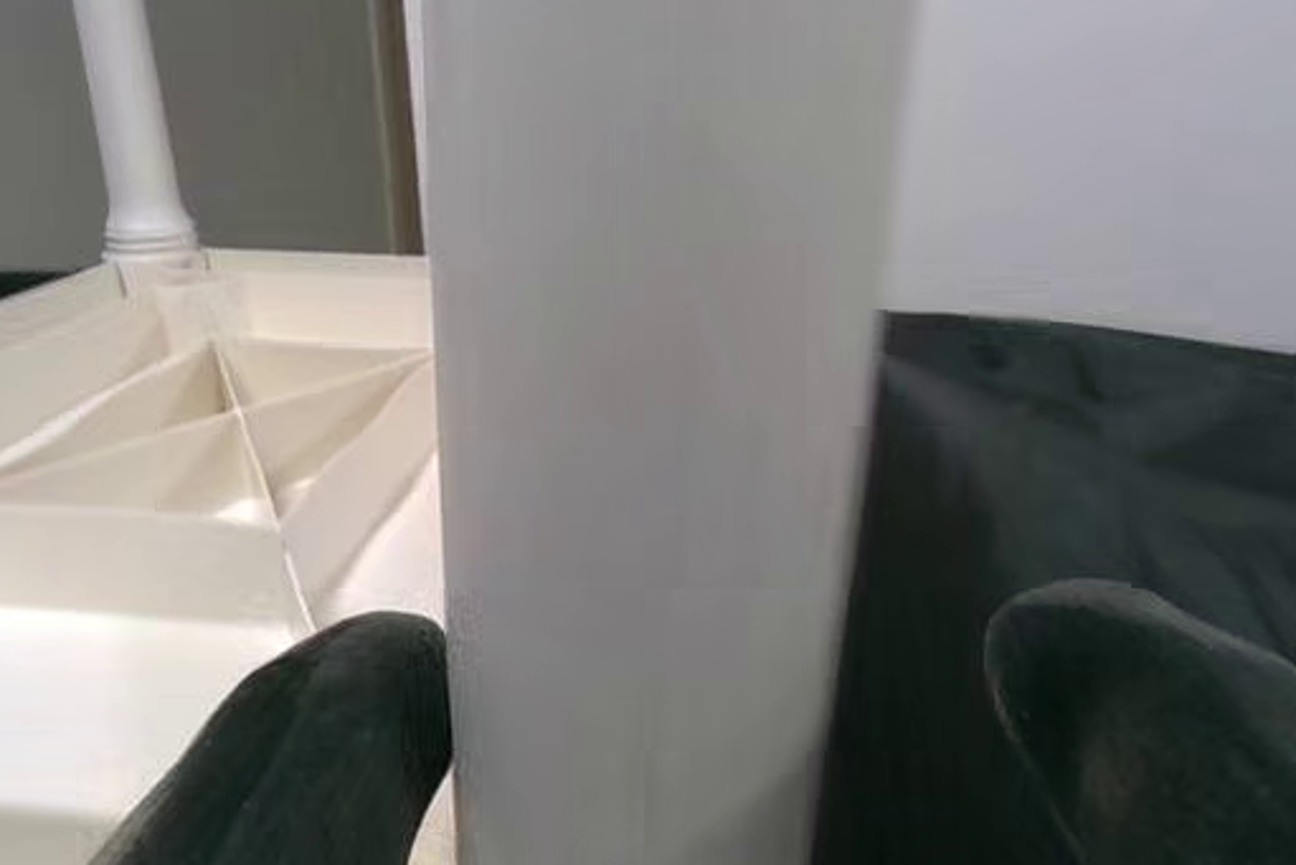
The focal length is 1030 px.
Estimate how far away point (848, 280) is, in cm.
6.4
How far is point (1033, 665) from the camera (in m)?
0.090
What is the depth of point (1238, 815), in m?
0.064
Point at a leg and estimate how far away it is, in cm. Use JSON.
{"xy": [645, 523], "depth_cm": 6.7}
